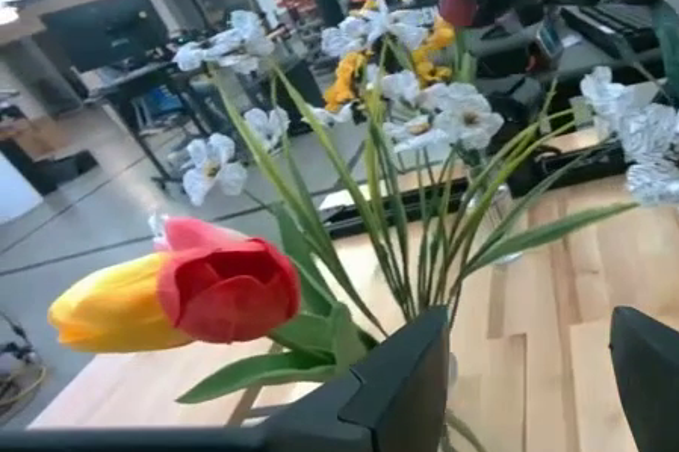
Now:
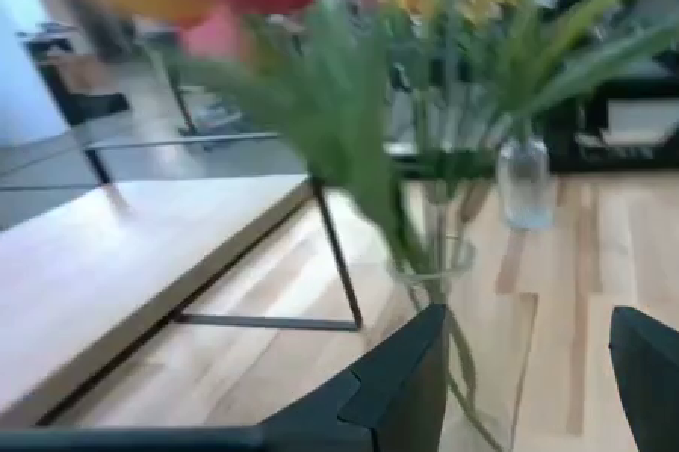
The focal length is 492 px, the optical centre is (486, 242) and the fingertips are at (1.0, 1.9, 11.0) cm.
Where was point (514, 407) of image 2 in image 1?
out of view
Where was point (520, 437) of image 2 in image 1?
out of view
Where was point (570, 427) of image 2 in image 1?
out of view
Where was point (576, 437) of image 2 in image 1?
out of view
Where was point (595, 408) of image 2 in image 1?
[590, 446]
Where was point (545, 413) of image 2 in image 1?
out of view
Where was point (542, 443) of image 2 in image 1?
out of view
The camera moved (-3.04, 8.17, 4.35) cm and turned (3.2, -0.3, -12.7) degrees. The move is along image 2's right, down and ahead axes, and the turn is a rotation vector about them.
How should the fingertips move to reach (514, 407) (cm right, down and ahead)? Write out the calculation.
In image 1: out of view, so can't triangulate
Depth by eye ~ 35.5 cm
Right of the camera = (x - centre x) * depth / focal length = (514 - 486) * 35.5 / 492 = 2.0 cm
Down from the camera = (y - centre y) * depth / focal length = (407 - 242) * 35.5 / 492 = 11.9 cm
Offset = (right, down, depth) - fingertips = (2.0, 11.9, 35.5) - (1.0, 1.9, 11.0) = (1.0, 10.0, 24.5) cm
Between the fingers? no
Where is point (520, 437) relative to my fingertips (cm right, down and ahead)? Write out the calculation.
In image 1: out of view, so can't triangulate
Depth by eye ~ 33.3 cm
Right of the camera = (x - centre x) * depth / focal length = (520 - 486) * 33.3 / 492 = 2.3 cm
Down from the camera = (y - centre y) * depth / focal length = (437 - 242) * 33.3 / 492 = 13.2 cm
Offset = (right, down, depth) - fingertips = (2.3, 13.2, 33.3) - (1.0, 1.9, 11.0) = (1.3, 11.3, 22.3) cm
Between the fingers? no
